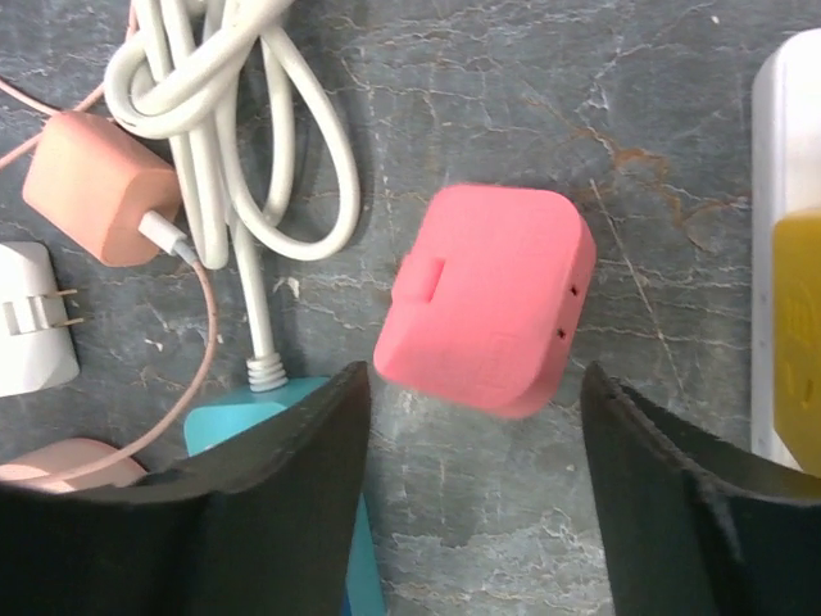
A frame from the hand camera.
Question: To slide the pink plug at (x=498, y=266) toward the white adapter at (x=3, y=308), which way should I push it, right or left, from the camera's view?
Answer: left

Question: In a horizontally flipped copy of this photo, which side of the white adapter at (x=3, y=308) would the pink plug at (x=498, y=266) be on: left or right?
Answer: left

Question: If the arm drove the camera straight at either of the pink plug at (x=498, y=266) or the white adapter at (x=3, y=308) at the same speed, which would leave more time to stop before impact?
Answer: the white adapter

